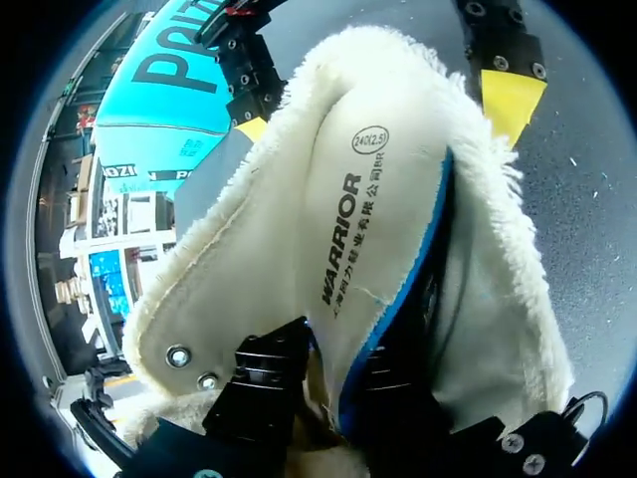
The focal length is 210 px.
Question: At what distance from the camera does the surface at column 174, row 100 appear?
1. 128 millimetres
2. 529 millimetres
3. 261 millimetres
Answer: 1

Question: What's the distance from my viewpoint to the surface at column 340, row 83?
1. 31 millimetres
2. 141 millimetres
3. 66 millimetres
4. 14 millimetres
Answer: 3

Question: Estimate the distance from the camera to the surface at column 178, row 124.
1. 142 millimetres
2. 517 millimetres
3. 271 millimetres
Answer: 1

